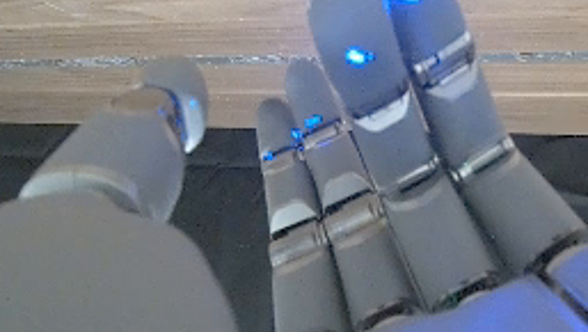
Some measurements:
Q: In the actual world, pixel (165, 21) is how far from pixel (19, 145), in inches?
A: That's roughly 22.6 inches.
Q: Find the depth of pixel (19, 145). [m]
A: The camera is 0.858 meters from pixel (19, 145).
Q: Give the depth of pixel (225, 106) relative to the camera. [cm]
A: 60.3 centimeters.
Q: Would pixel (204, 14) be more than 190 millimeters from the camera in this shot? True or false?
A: true
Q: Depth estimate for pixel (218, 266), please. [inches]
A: Estimated at 28.2 inches.
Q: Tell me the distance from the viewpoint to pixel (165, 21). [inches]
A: I'd say 15.2 inches.
